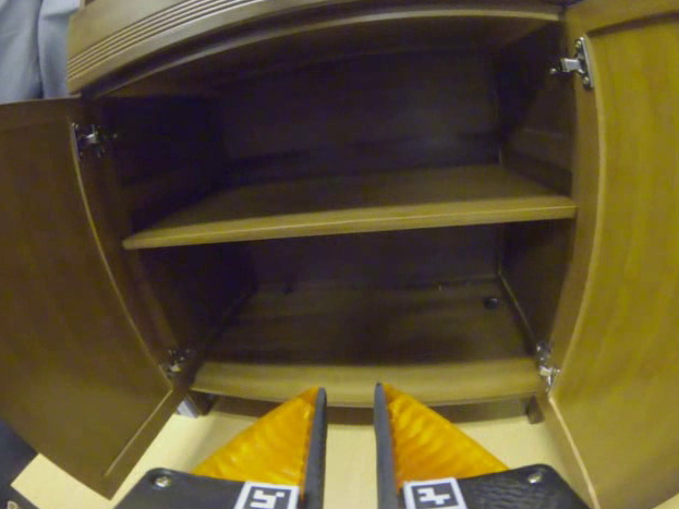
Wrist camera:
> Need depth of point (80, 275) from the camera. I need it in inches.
The camera is 11.5 inches from point (80, 275).
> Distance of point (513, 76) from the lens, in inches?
The camera is 14.5 inches from point (513, 76).
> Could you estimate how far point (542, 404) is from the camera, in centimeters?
About 37.4 centimeters from the camera.
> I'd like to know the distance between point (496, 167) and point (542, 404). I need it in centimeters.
Around 39.9 centimeters.
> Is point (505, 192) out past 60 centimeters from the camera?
no
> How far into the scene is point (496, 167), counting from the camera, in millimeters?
Approximately 478 millimeters.
